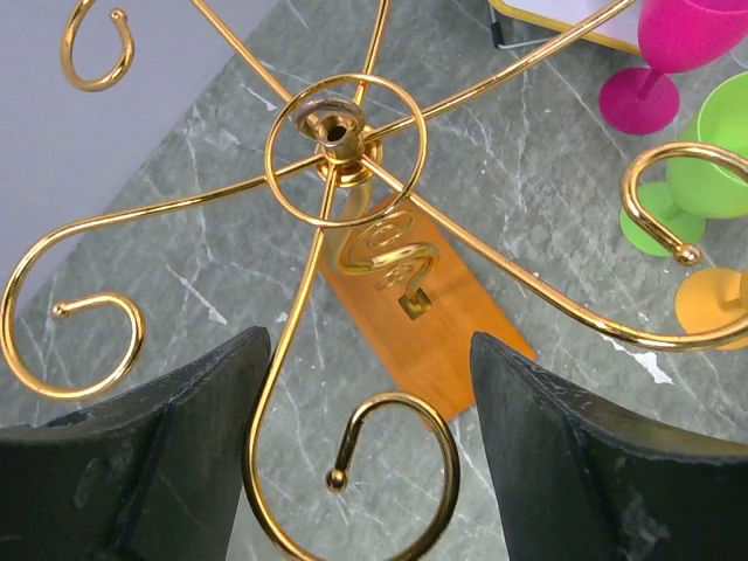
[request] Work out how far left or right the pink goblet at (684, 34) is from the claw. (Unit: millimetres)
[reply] right by 217 mm
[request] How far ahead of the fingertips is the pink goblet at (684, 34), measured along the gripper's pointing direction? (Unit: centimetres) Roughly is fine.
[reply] ~26 cm
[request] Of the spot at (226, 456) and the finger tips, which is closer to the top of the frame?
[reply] the finger tips
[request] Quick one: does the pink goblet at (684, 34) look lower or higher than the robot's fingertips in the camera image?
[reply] higher
